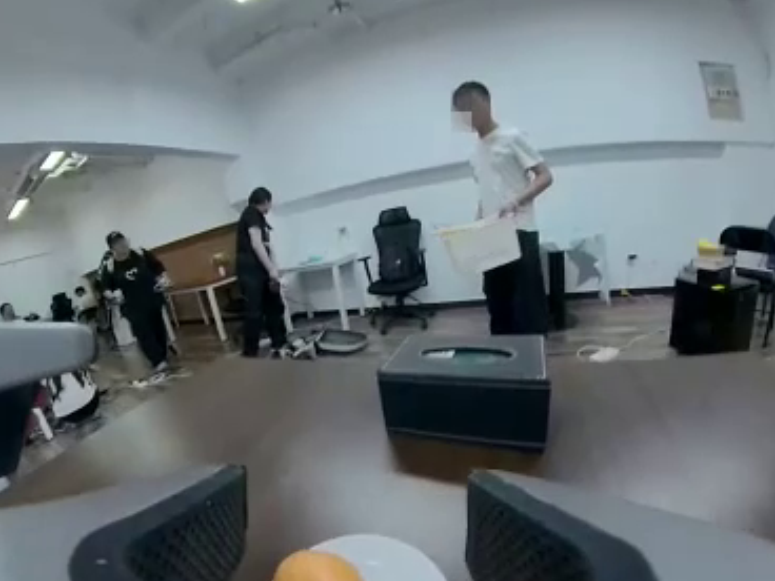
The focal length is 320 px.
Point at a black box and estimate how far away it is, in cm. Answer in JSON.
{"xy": [464, 390], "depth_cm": 36.3}
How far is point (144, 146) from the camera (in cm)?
262.4
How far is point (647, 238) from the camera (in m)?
2.505
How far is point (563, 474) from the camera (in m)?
0.293
